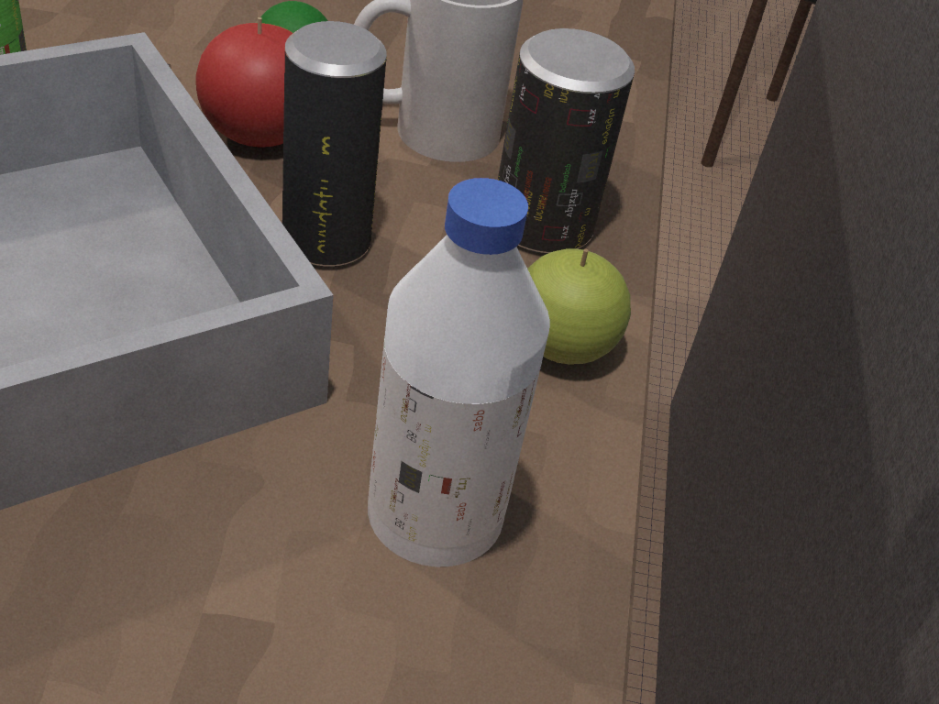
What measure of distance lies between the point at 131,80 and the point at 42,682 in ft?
1.25

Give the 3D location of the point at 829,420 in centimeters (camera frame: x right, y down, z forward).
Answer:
(32.1, 6.1, 101.5)

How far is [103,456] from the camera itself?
0.53 metres

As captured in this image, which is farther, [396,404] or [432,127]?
[432,127]

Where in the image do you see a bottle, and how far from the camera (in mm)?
[457,383], 443 mm

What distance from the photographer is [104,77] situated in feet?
2.24

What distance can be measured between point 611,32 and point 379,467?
1.782ft

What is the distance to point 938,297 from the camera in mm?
813

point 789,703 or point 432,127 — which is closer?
point 432,127

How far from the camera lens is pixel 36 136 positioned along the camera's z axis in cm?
68.4

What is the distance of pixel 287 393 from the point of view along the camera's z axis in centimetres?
57.1

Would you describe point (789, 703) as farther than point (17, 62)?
Yes

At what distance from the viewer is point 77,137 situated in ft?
2.29

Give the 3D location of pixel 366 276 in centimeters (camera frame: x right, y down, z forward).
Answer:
(-6.1, -4.4, 66.8)

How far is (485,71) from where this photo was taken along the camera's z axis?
0.72m

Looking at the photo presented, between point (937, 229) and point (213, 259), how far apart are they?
0.53 meters

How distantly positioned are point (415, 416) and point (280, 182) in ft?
1.01

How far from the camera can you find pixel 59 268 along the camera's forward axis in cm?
63.6
